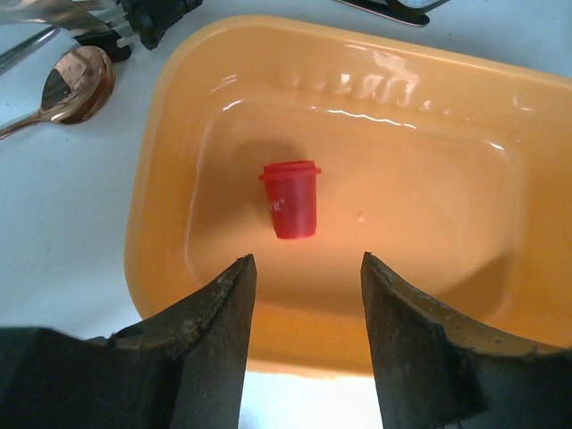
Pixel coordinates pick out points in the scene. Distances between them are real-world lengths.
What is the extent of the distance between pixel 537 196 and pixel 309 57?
174mm

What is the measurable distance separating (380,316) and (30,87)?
0.786 feet

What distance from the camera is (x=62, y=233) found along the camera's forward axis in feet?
0.684

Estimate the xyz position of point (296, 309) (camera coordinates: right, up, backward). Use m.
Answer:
(0.006, -0.058, -0.217)

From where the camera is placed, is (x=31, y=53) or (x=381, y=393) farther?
(x=31, y=53)

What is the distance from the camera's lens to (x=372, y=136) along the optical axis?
0.228 metres

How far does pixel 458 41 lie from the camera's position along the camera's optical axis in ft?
0.796

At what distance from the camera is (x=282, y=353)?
0.166 meters

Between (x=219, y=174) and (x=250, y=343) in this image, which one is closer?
(x=250, y=343)

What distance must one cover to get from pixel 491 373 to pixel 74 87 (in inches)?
9.36

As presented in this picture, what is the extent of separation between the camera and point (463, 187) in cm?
23.3

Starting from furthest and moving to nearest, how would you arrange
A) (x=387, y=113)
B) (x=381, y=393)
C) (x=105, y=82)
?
(x=387, y=113) → (x=105, y=82) → (x=381, y=393)

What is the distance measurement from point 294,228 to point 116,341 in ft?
0.440

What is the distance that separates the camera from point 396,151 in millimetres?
230

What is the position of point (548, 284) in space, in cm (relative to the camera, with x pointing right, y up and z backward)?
(15.9, -4.2, -21.0)

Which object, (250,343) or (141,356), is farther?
(250,343)

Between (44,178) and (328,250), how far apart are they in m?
0.179

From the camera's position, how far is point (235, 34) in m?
0.164

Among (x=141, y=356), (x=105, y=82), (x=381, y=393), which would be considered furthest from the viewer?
(x=105, y=82)

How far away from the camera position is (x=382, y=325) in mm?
103

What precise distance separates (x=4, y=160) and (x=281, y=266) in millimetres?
180

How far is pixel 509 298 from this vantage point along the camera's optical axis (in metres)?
0.229

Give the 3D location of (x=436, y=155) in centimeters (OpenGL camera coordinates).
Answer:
(10.0, 4.1, -23.2)
